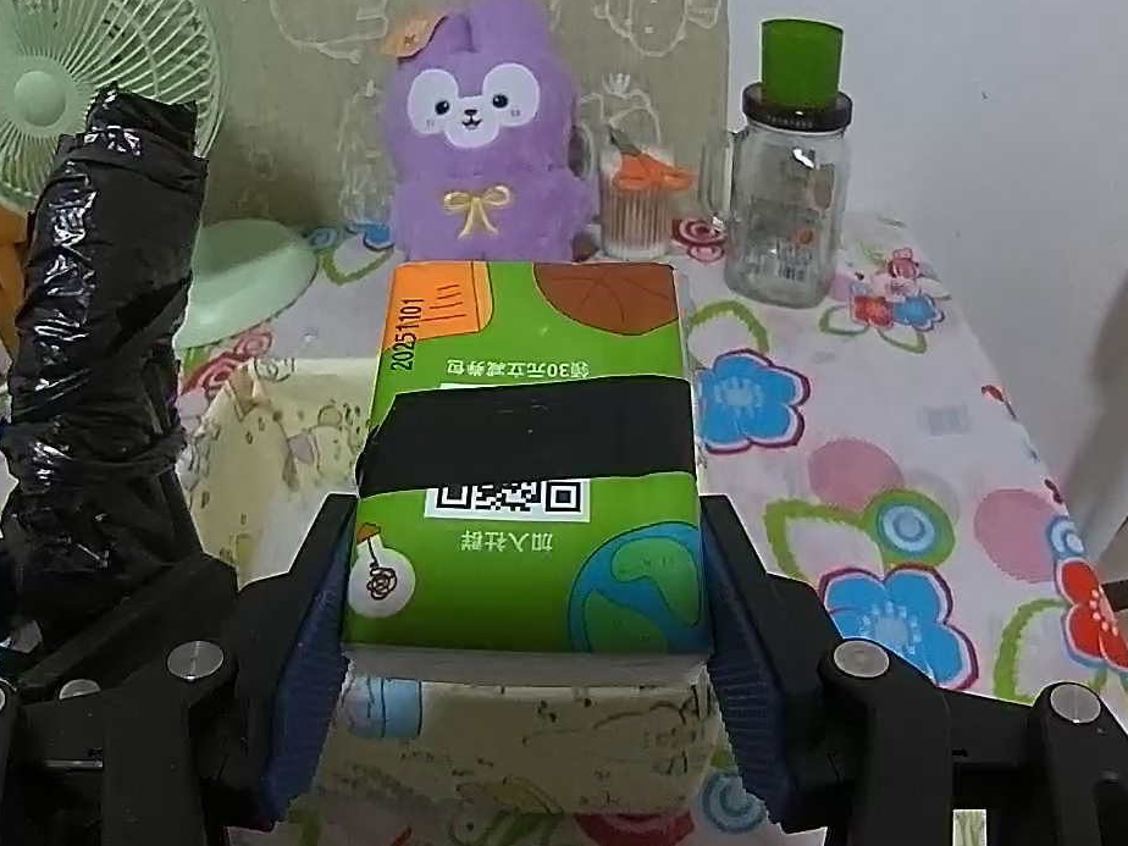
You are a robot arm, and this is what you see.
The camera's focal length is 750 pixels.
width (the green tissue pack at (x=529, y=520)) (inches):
2.0
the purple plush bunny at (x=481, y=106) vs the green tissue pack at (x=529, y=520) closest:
green tissue pack
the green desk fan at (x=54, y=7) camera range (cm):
33.4
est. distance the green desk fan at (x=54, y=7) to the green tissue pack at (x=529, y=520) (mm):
407
